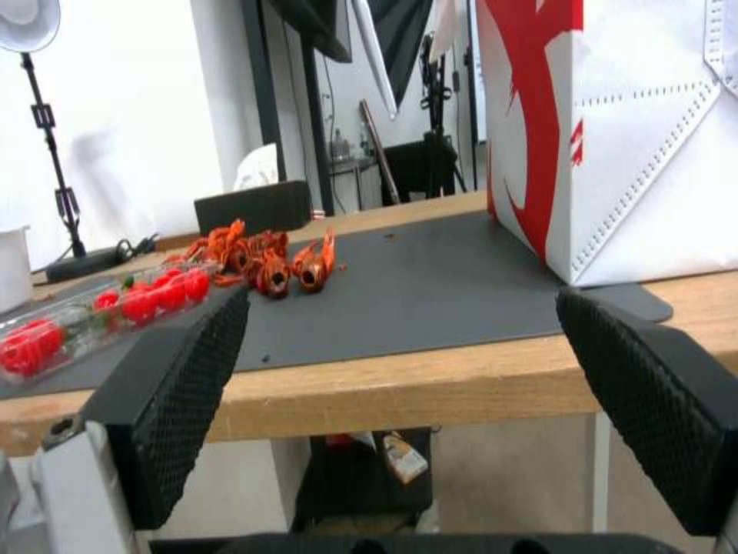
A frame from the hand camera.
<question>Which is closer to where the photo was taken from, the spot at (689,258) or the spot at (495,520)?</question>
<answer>the spot at (689,258)</answer>
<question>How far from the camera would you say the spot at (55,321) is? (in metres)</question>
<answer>~0.335 meters</answer>
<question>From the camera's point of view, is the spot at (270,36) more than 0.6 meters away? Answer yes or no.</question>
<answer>yes</answer>
